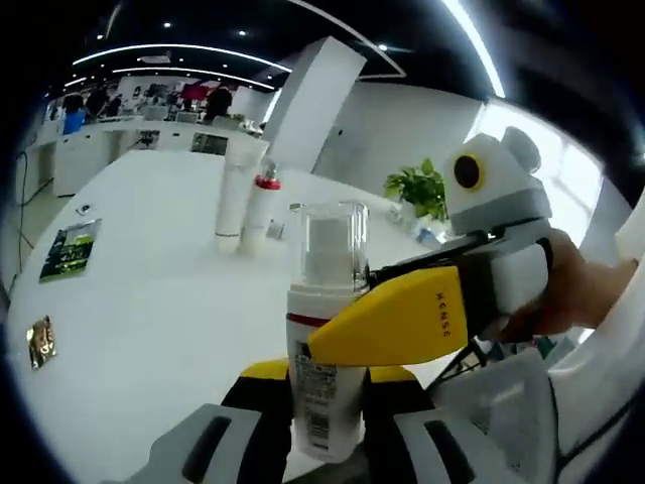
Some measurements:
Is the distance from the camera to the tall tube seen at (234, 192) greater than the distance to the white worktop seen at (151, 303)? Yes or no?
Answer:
yes
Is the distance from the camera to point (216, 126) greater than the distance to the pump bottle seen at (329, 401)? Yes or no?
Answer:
yes
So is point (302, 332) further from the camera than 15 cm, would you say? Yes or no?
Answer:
no
